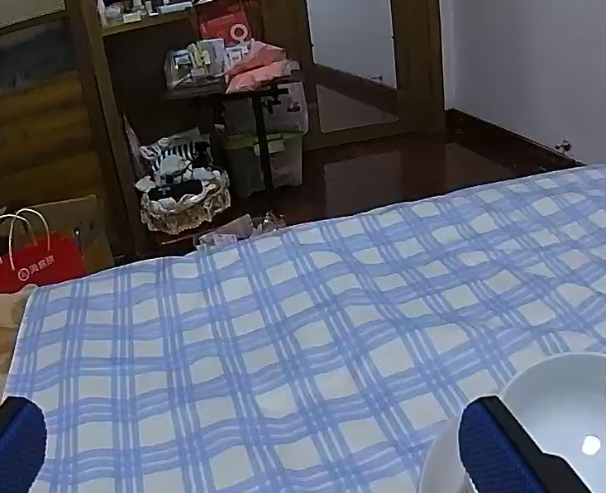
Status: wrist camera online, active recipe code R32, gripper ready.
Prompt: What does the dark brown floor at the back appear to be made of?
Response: It looks like polished wood.

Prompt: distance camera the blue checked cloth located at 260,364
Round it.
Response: 0.4 m

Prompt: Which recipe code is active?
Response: Recipe code R32

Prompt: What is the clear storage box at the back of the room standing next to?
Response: It stands on the floor next to the basket full of clothes or fabric.

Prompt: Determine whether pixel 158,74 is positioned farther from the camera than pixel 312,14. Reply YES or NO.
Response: NO

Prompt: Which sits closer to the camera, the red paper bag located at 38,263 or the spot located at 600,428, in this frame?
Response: the spot located at 600,428

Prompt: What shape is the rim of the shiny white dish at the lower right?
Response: Its rim is round and curved.

